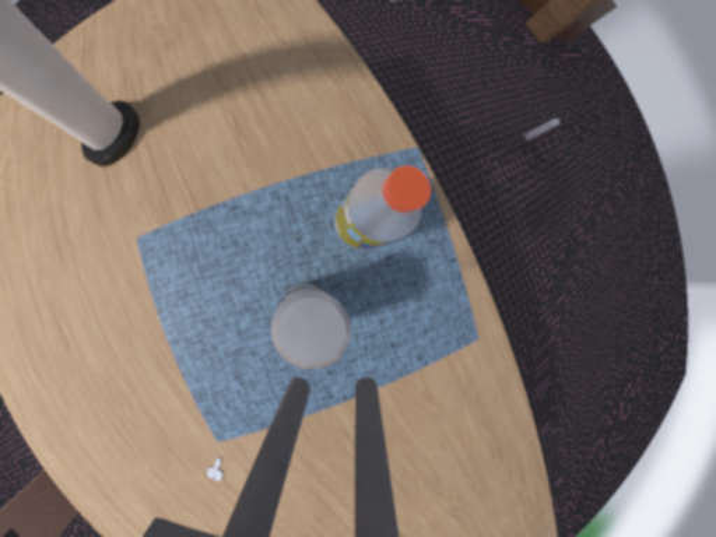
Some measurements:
tool tip to the bottle seen at <378, 209>, in tool frame
Answer in centimeters. Reply in plain English.
Head 2.5 cm right, 7.6 cm up and 10.9 cm forward.
What's the planar correction from the current tool axis to point <129, 467>? Answer in centimeters. Reply in plain English.
31.4 cm left and 25.2 cm down should do it.
does the tool need to go right to center on the key seen at <216, 470>
Write 1 for yes and 0 for no.
0
